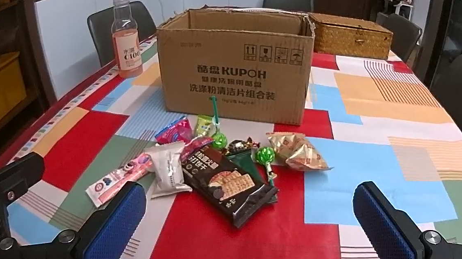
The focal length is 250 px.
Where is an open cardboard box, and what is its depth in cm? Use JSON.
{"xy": [236, 76], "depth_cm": 36.7}
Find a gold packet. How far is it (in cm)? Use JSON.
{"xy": [297, 149], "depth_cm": 30.1}
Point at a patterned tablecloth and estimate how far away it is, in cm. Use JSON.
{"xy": [275, 255], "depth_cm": 21.9}
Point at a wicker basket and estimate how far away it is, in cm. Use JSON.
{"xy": [350, 35], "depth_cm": 67.8}
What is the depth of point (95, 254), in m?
0.060
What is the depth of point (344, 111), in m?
0.448
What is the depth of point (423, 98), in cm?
50.6
